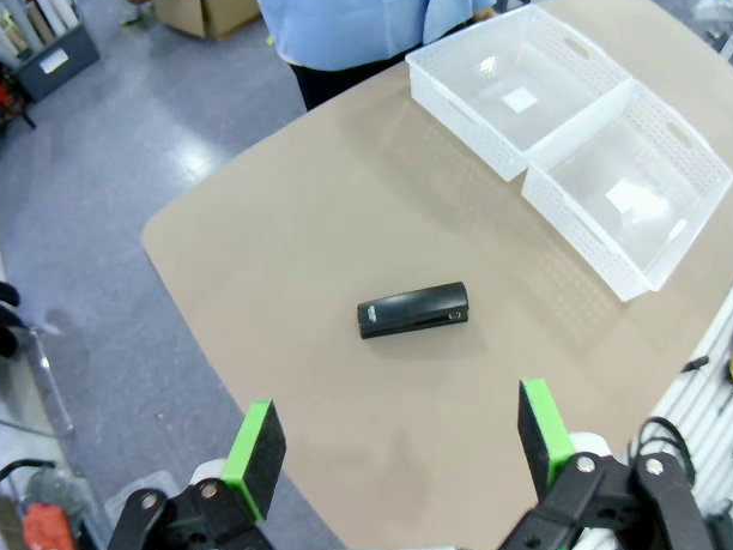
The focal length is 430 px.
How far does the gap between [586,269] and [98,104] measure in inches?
95.60

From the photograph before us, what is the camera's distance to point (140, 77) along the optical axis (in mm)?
1982

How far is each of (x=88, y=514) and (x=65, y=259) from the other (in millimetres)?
1066

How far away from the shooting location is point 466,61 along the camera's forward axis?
603 mm

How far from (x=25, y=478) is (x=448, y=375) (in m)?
1.647

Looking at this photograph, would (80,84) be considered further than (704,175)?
Yes

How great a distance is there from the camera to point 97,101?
1.939 meters

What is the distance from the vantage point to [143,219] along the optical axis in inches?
63.70

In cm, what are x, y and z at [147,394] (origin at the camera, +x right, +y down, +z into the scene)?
(-75.9, 41.5, 133.8)

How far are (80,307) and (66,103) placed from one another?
1367 millimetres

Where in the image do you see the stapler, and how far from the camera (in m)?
(412, 310), 0.434 m

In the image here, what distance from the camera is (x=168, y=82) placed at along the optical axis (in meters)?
1.942

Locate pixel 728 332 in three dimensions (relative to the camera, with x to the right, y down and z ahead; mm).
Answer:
(656, 103, 584)

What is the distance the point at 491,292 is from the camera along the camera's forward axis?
48.6 centimetres

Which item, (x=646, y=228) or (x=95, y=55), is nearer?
(x=646, y=228)

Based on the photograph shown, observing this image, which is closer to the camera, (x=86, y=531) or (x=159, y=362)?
(x=86, y=531)

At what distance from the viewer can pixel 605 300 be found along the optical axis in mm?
478

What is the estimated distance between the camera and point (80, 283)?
1514 millimetres
